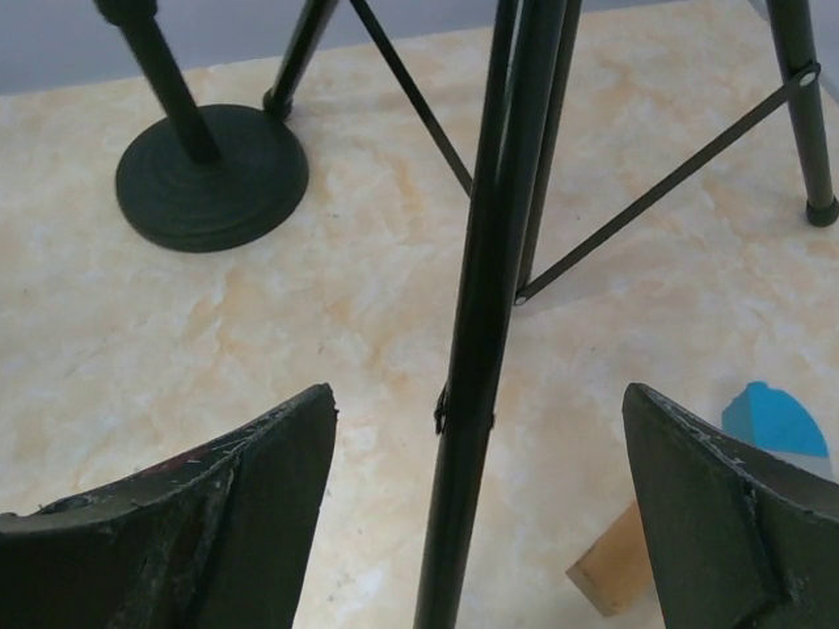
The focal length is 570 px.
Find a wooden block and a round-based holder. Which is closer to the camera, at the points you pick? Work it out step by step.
Wooden block: pixel (611, 570), depth ≈ 22.6 cm
Round-based holder: pixel (198, 209), depth ≈ 31.6 cm
Comparison: 22.6 < 31.6
Answer: wooden block
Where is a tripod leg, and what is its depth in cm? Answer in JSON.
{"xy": [819, 184], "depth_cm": 30.5}
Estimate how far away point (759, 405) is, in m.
0.245
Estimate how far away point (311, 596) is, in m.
0.238
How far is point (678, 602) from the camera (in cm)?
10.7
